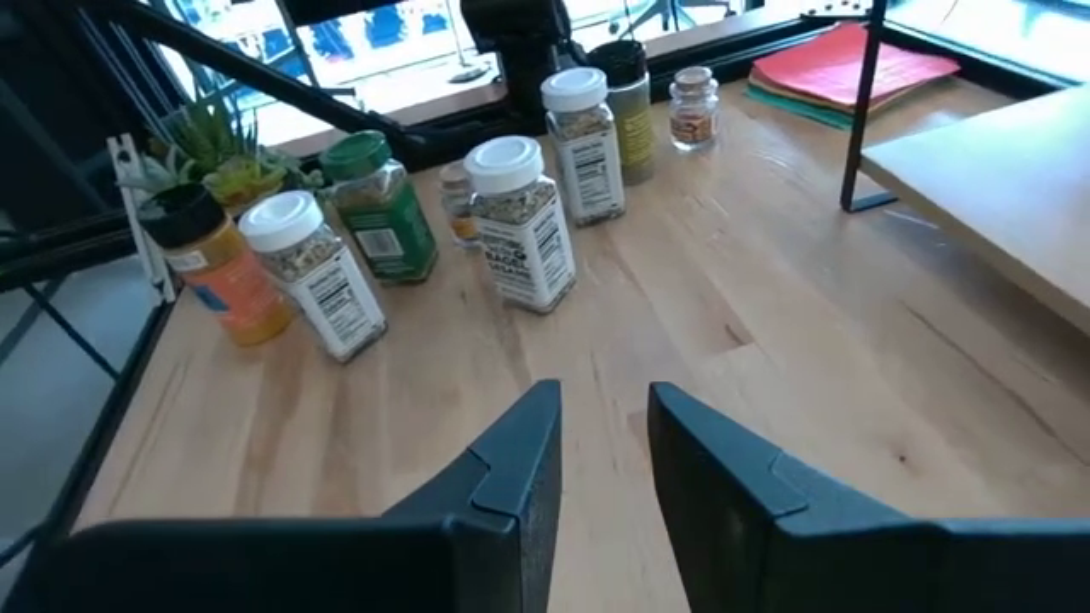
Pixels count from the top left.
between the white lid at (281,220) and the green-topped jar, the smaller one irl is the white lid.
For it to be horizontally centred in the picture, the green-topped jar would have to travel to the right.
the location of the white lid at (281,220) relative to the green-topped jar at (372,194), in camera left/right, up/down, forward/back: 3.1 cm to the left, 2.7 cm down and 6.1 cm back
